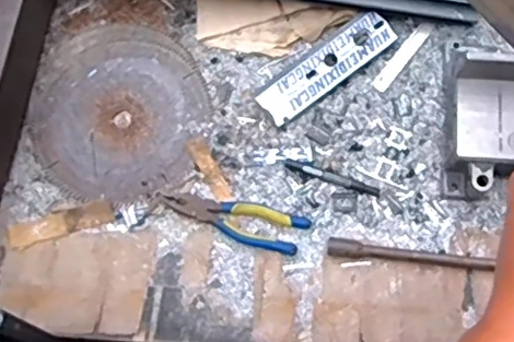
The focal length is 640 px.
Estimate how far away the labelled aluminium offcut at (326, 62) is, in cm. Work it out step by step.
Opposite edges: (265, 111), (388, 21)
Real size parallel to the image plane ~ 21.0 cm
Apparent size = sqrt((388 - 265)**2 + (111 - 21)**2) = 152 px
Distance from the camera = focal length * real size / apparent size = 640 * 21.0 / 152 = 88.4 cm
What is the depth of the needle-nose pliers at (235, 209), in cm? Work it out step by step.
Opposite edges: (165, 195), (294, 229)
Real size parallel to the image plane ~ 17.5 cm
Apparent size = sqrt((294 - 165)**2 + (229 - 195)**2) = 133 px
Distance from the camera = focal length * real size / apparent size = 640 * 17.5 / 133 = 84.2 cm
